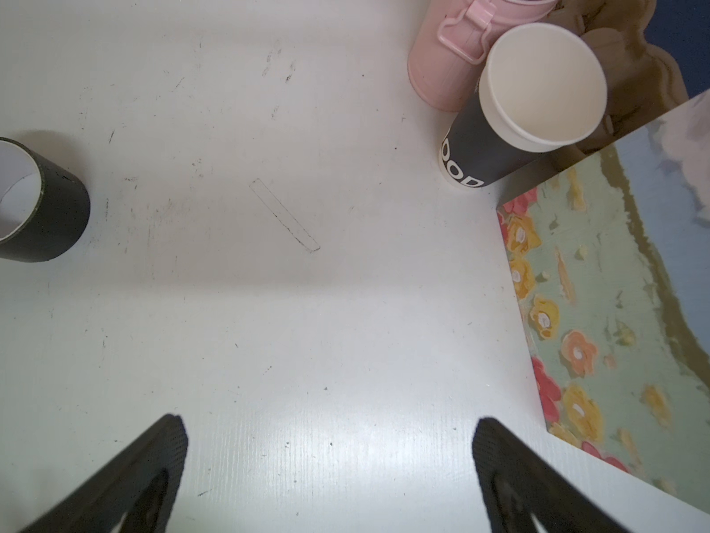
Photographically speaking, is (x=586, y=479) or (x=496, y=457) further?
(x=586, y=479)

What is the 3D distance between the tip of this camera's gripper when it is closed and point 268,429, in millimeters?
197

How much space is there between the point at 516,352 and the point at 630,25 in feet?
0.998

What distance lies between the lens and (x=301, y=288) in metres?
0.280

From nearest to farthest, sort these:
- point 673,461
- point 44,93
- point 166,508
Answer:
point 166,508 < point 673,461 < point 44,93

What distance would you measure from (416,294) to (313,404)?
0.137 m

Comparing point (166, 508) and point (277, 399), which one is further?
point (277, 399)

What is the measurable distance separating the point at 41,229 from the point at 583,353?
0.438m

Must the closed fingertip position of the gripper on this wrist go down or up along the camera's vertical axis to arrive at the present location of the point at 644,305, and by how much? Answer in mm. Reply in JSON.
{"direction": "up", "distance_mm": 28}

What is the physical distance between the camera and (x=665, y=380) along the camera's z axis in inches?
7.65

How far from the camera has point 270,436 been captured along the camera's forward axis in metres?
0.258

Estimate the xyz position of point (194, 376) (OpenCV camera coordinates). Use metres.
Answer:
(-0.144, 0.092, 0.254)

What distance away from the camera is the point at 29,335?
0.774 feet

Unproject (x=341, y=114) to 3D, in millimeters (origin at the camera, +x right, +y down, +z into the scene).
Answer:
(-16, -149, 311)

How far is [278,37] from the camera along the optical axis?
312mm

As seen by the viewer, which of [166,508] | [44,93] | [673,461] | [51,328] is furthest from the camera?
[44,93]

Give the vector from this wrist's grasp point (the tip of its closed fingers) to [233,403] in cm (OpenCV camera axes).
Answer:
(-10.0, 6.3, 16.2)

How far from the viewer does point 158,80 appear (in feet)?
0.936

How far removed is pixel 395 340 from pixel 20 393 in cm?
33.0

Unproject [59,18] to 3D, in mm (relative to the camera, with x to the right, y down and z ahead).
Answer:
(-301, -236, 278)

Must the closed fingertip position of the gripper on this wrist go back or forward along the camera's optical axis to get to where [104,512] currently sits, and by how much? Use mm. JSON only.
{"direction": "back", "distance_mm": 35}

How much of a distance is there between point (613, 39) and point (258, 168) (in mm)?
346

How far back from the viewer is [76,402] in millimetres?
235

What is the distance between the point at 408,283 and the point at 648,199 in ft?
0.556

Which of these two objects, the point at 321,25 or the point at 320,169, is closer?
the point at 320,169

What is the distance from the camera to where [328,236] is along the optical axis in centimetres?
29.1

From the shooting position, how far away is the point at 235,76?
299mm
